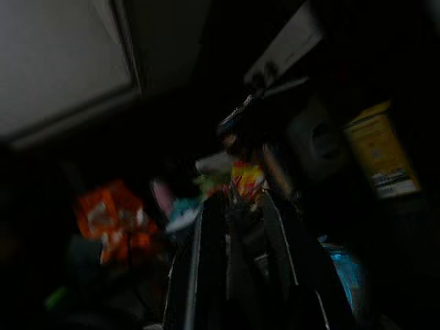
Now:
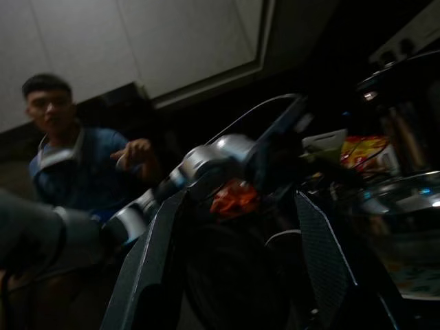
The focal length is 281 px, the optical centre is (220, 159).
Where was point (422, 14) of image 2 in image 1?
[278, 39]
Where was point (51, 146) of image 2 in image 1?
out of view
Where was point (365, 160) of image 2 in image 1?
[253, 187]
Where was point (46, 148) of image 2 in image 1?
out of view
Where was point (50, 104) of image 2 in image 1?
out of view
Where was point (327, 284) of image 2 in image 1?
on the gripper
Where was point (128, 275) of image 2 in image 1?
on the gripper
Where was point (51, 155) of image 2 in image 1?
out of view
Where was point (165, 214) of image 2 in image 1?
on the gripper
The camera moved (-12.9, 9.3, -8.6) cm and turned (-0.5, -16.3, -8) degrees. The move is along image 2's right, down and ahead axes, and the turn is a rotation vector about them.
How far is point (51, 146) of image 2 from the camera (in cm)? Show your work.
Same point in image 1: out of view, so can't triangulate
Estimated depth ≈ 105.3 cm
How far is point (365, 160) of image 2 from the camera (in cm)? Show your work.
Same point in image 1: (253, 187)
Lens distortion: small
With the camera's turn undone = (253, 187) rotated by (0.5, 16.3, 8) degrees = (334, 197)
Parallax in y = 197 - 160 = 37 px
Pixels from centre = 197 - 159 = 38 px
Depth = (focal length * move down - pixels from centre * move ahead) / parallax = (281 * 9.3 - 38 * (-8.6)) / 37 = (2613.3 - (-326.8)) / 37 = 2940.1 / 37 = 79.5 cm
